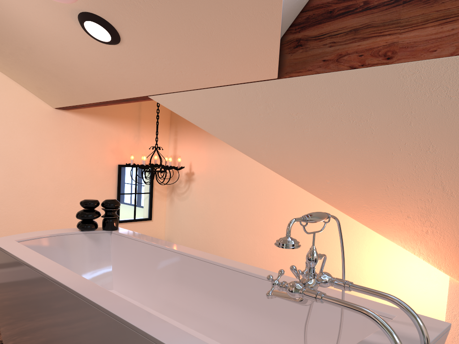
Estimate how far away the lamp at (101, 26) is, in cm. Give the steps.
Edge pixels: (78, 14), (119, 42)
Actual size ≈ 26.5 cm
Size in the image = sqrt((119 - 78)^2 + (42 - 14)^2) = 50 px
Focal length ≈ 400 px
Depth = focal length * actual size / size in the image = 400 * 26.5 / 50 = 212.0 cm
